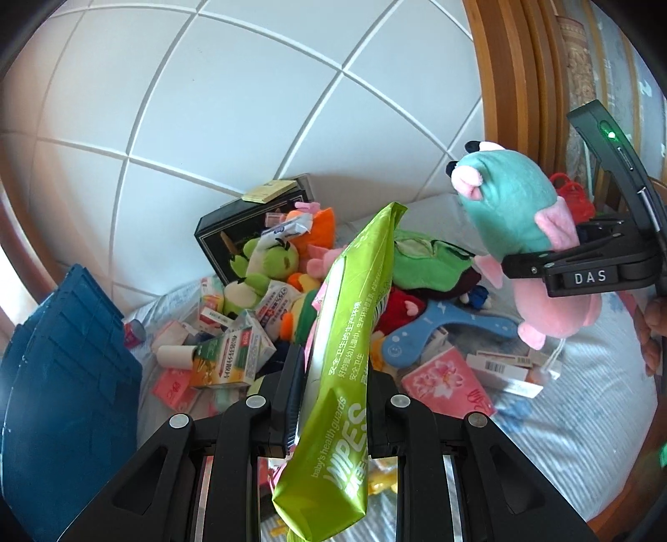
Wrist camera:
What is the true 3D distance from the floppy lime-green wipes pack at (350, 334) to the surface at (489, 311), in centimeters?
41.9 centimeters

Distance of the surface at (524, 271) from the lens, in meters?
0.147 meters

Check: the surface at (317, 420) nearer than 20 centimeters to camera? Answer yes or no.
yes

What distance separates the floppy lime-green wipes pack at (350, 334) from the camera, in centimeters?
9.7 centimeters

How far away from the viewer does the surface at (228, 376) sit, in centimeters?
31.7 centimeters

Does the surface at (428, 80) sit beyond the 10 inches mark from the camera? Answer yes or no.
yes

